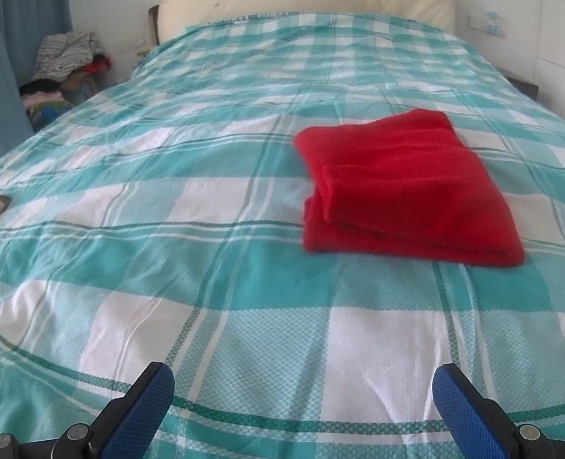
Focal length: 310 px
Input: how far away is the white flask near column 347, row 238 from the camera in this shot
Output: I can't see the white flask here.
Input: Is there a teal checked bedspread in view? (yes/no)
Output: yes
Input: How far into the scene is the red garment near column 406, row 188, counting from the camera?
Output: Looks like 21 cm.
